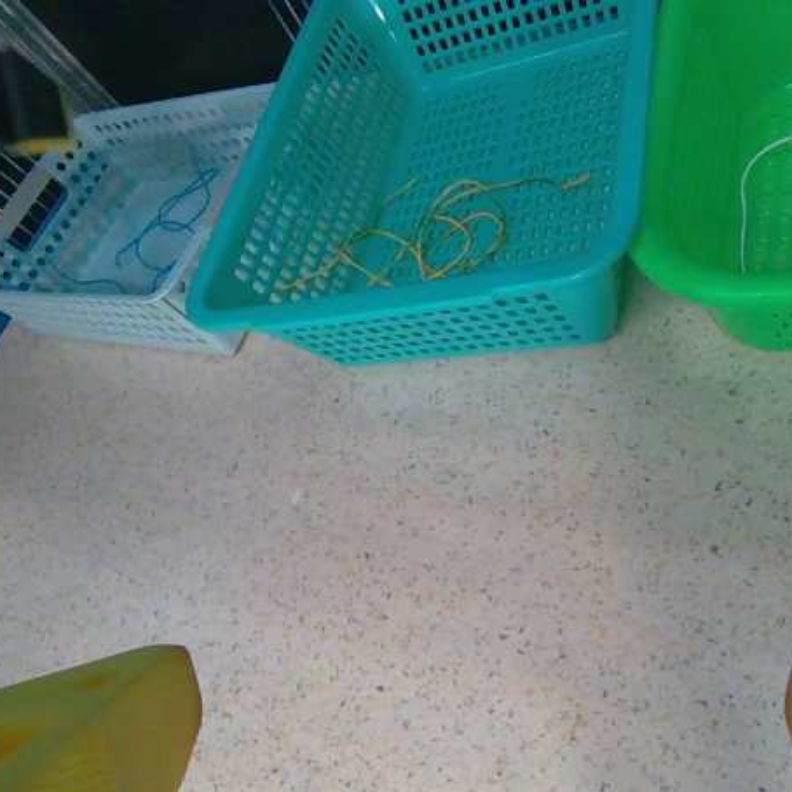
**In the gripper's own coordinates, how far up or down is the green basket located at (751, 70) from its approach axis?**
Up 3.3 in.

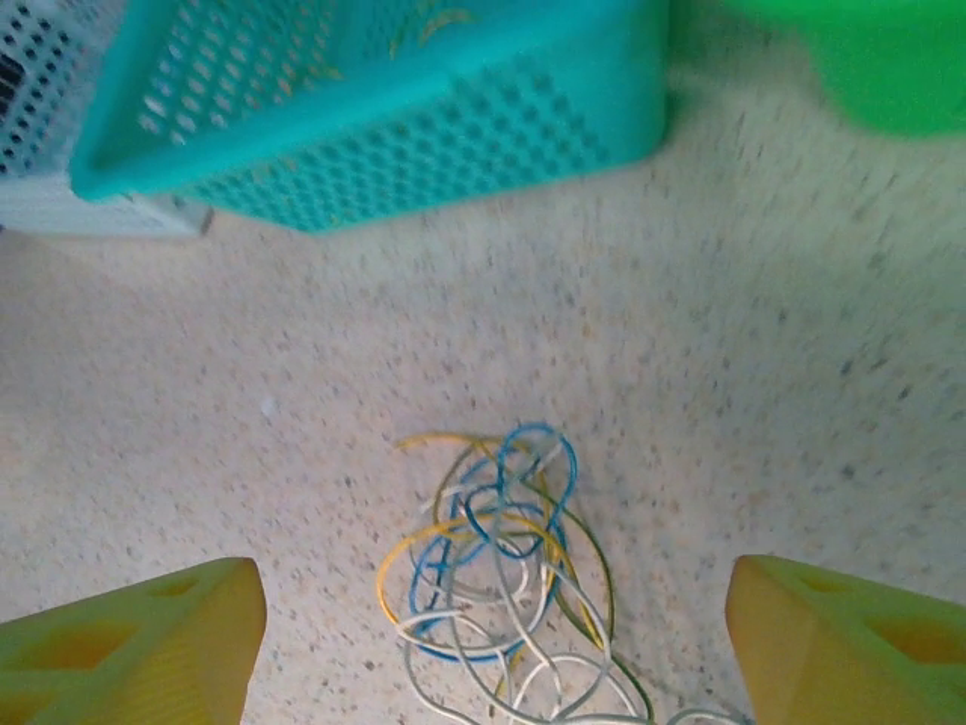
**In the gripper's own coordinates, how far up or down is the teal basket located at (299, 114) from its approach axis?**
Up 2.5 in.

